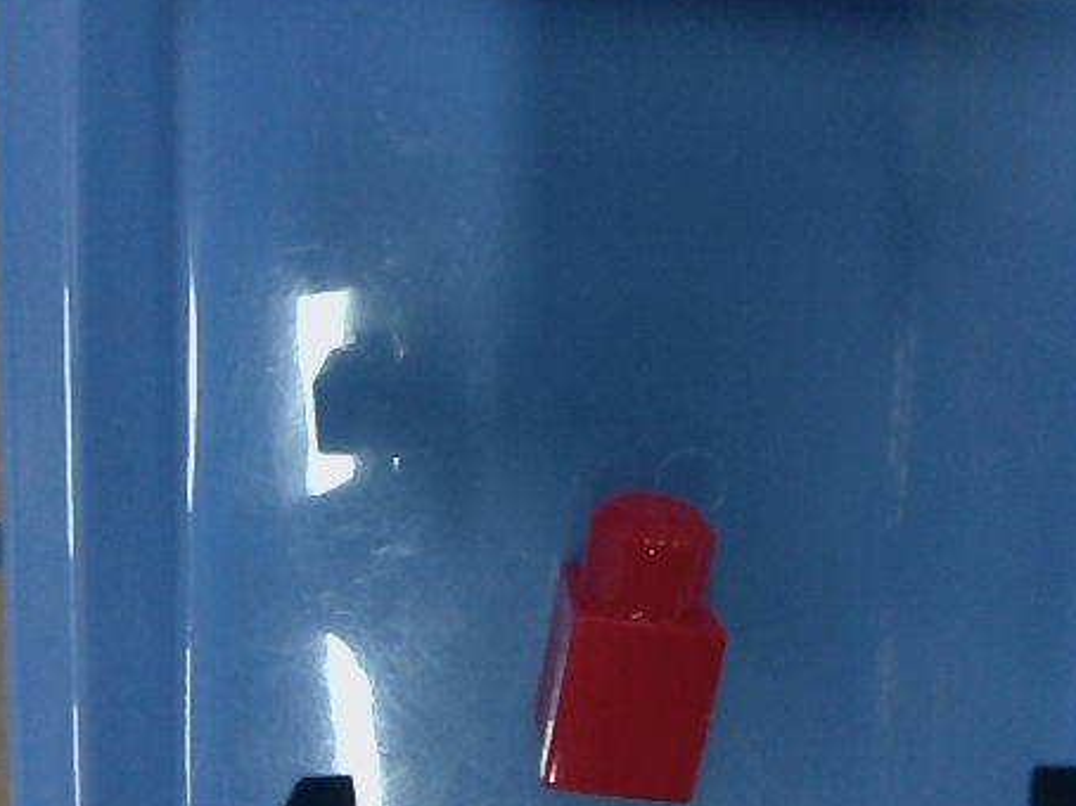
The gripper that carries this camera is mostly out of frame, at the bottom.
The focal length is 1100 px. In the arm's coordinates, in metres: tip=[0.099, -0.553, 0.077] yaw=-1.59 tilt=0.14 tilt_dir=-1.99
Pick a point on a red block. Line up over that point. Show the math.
Red block: pixel (638, 643)
Going straight down, the gripper lands at: (629, 642)
Gap right in the picture ≈ 0.002 m
Gap up in the picture ≈ -0.001 m
Picture right, in the arm's axes = (cos(yaw), sin(yaw)) = (cos(-1.59), sin(-1.59)) = (-0.019, -1.000)
Picture up, in the arm's axes = (-sin(yaw), cos(yaw)) = (1.000, -0.019)
Move = gap right × picture right + gap up × picture up = 0.002 × (-0.019, -1.000) + (-0.001) × (1.000, -0.019) = (-0.001, -0.002) m
Target = tip + move = (0.099, -0.553) + (-0.001, -0.002) = (0.098, -0.555) m
Distance to move = √((-0.001)² + (-0.002)²) = 0.002 m
Lined up to begin with (within 0.02 m)? 0.002 < 0.02, so yes
